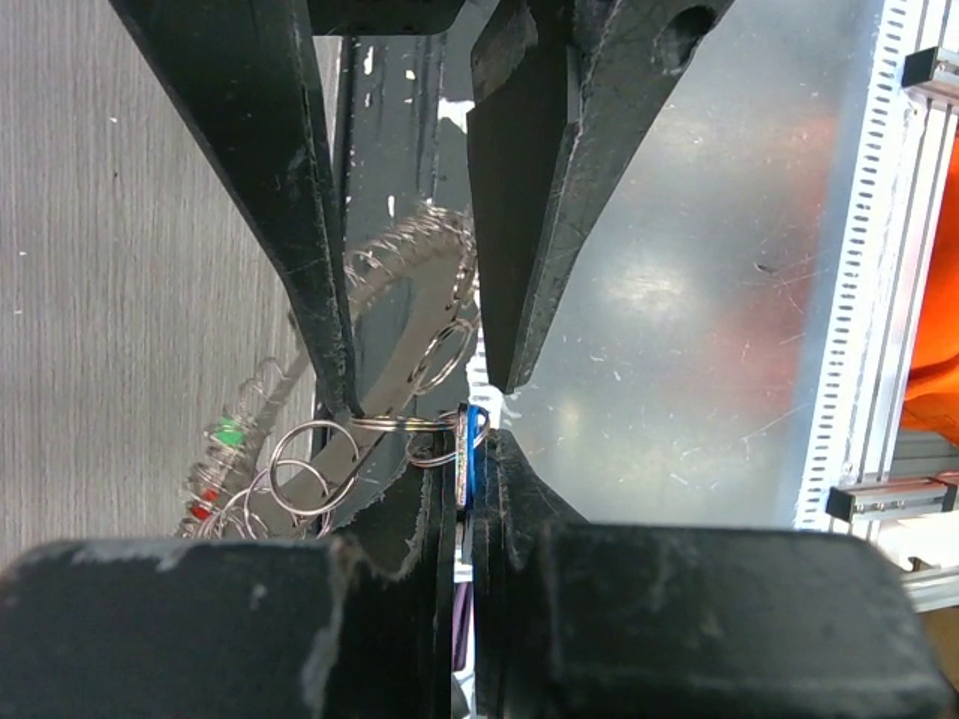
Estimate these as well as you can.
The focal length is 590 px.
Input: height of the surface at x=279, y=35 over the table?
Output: roughly 0.343 meters
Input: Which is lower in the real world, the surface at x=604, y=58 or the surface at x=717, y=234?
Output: the surface at x=717, y=234
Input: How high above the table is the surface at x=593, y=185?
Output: roughly 0.330 meters
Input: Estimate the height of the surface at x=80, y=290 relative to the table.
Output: roughly 0.000 meters
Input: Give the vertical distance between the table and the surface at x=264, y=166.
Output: roughly 0.331 meters
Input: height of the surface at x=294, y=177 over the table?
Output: roughly 0.330 meters
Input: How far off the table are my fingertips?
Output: roughly 0.281 meters
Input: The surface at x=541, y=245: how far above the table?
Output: roughly 0.322 meters
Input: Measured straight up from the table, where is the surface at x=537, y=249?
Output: roughly 0.321 meters
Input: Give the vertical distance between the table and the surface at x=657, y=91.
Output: roughly 0.340 meters
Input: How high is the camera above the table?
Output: roughly 0.418 meters
